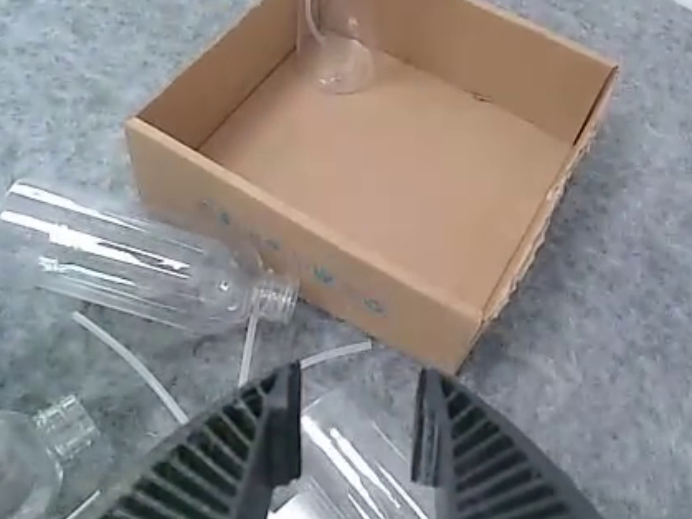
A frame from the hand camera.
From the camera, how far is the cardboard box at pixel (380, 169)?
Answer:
0.362 m
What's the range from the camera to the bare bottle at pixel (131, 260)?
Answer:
0.320 m
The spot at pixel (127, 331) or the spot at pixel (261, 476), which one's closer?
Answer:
The spot at pixel (261, 476)
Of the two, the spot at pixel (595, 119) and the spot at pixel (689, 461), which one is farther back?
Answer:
The spot at pixel (595, 119)
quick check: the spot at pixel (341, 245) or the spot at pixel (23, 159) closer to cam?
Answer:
The spot at pixel (341, 245)
